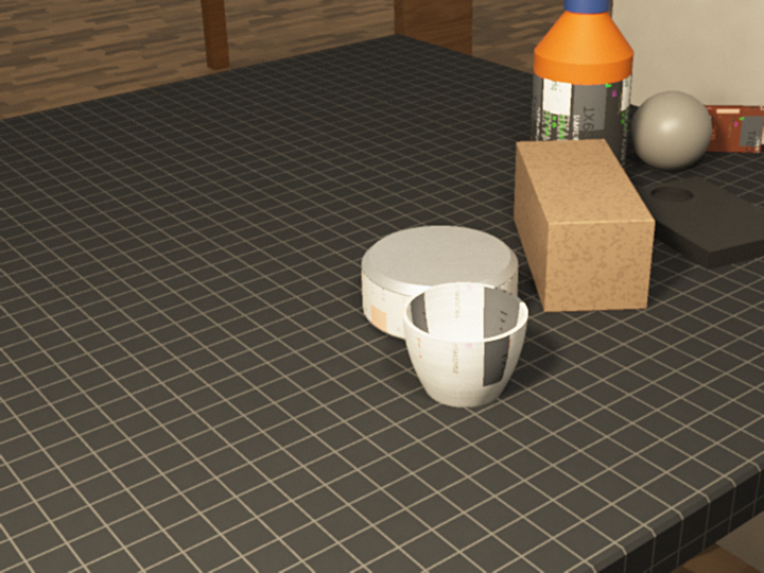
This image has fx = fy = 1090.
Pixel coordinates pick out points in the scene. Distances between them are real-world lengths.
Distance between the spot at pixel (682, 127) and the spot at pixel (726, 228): 4.4 inches
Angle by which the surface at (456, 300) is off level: 84 degrees
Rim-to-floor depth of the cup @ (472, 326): 1.3 inches
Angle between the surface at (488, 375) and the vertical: 14 degrees
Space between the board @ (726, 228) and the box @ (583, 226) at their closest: 0.5 inches
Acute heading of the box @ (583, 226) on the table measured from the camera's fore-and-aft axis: 1 degree
